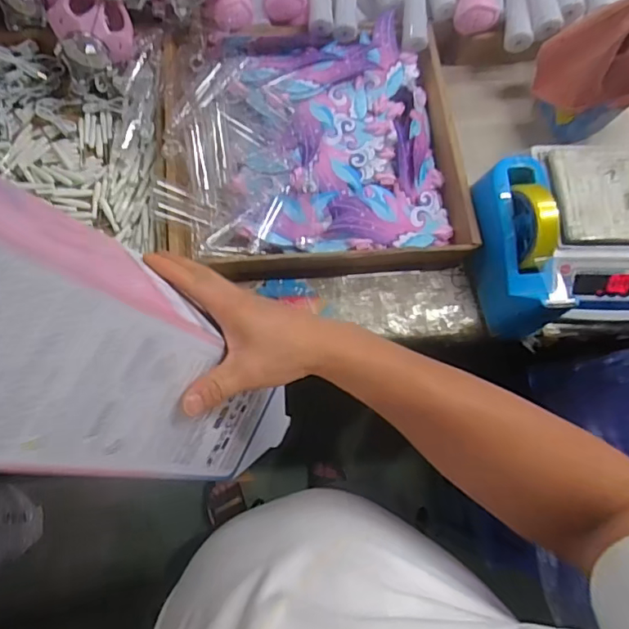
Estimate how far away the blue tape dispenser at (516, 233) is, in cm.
59.1
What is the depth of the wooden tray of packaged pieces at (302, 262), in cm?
65.0
